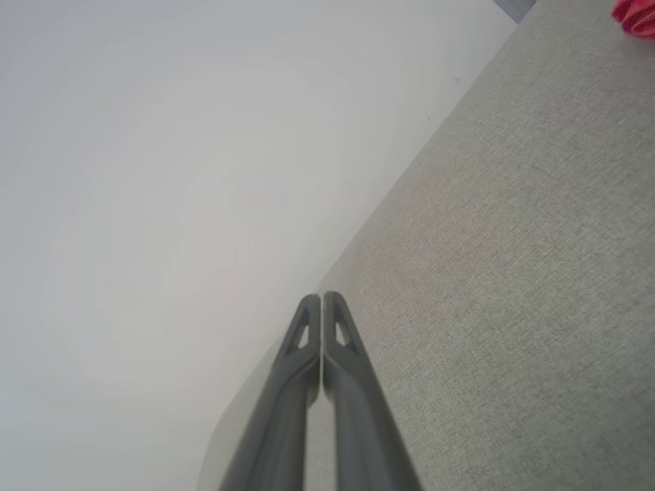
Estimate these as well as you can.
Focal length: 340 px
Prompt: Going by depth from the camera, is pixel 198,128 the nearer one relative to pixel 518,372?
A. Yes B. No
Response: B

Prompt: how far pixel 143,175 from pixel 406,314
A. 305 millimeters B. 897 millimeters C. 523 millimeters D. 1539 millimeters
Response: C

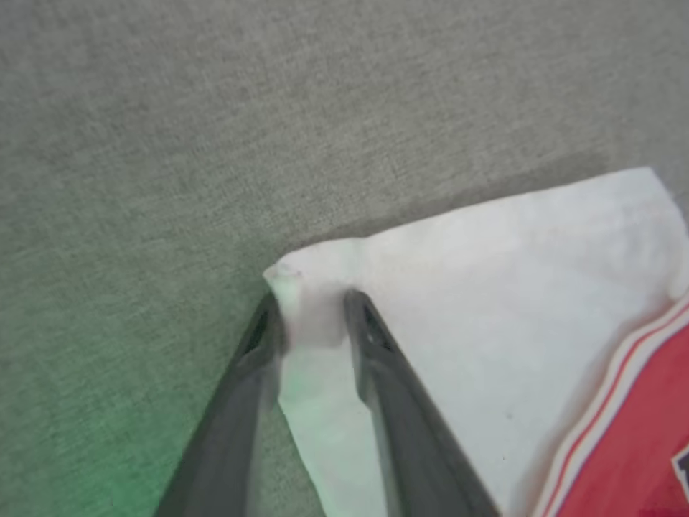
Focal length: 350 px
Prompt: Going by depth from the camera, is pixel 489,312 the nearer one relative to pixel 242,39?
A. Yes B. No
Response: B

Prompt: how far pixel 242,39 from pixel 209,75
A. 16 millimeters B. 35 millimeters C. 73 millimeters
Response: A

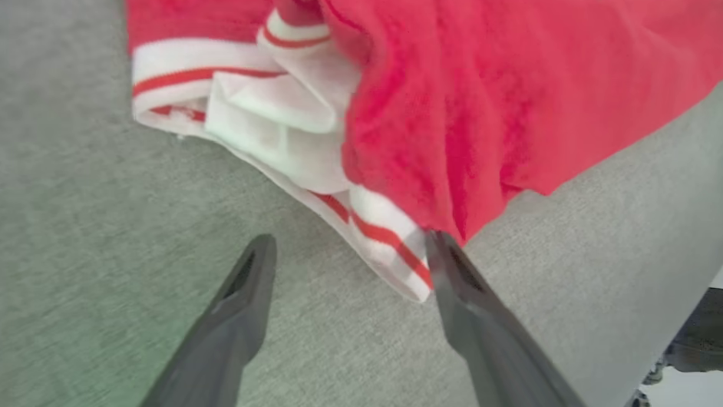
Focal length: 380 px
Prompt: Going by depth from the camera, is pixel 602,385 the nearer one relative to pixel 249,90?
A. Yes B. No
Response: B

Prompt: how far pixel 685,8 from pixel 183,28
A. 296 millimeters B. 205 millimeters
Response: A

